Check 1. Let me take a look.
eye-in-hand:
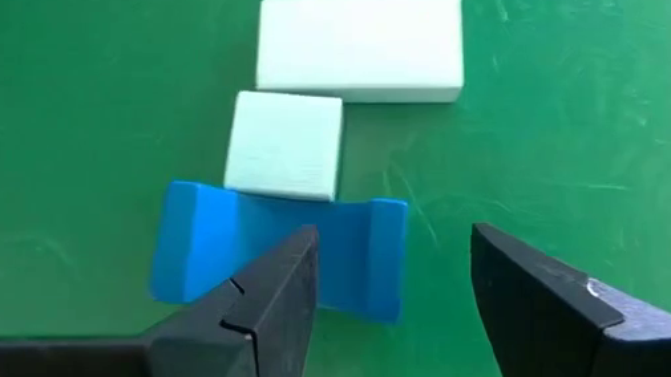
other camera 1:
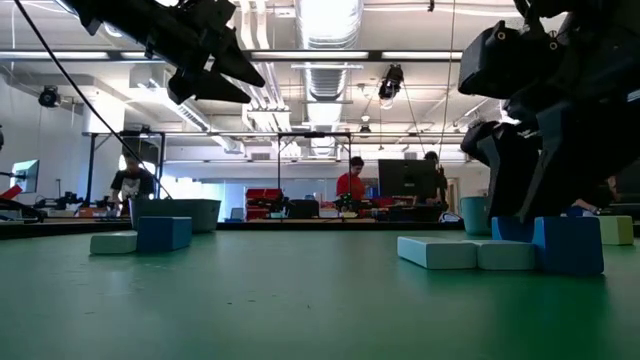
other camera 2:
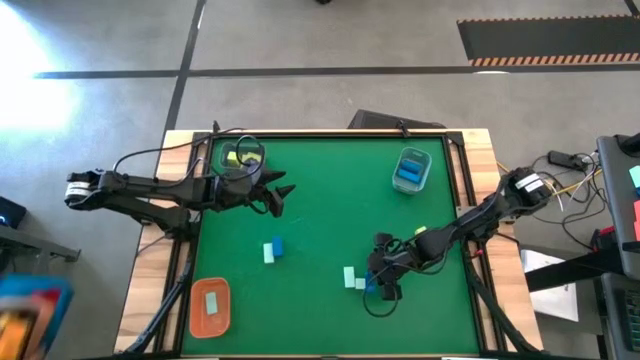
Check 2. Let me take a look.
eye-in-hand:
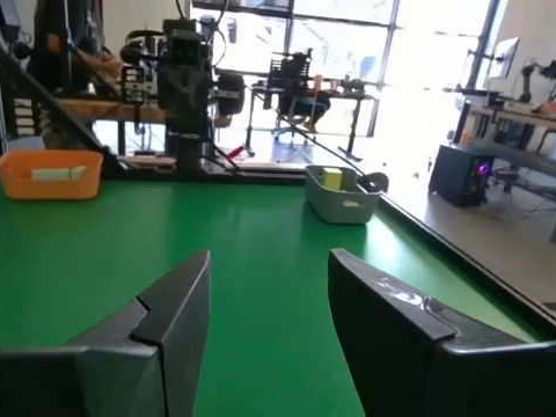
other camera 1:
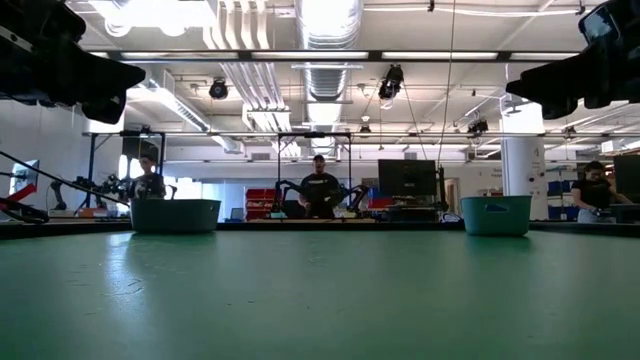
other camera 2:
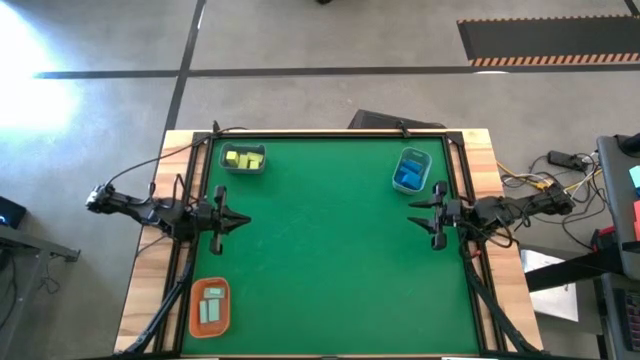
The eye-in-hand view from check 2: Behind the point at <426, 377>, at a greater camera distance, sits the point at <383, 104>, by 366.6 centimetres.
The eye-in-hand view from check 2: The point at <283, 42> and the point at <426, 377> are 348.2 centimetres apart.
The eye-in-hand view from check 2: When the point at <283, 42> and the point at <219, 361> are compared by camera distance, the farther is the point at <283, 42>.
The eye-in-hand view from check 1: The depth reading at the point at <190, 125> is 14.3 centimetres.
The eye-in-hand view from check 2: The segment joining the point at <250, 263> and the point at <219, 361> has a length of 14.6 centimetres.
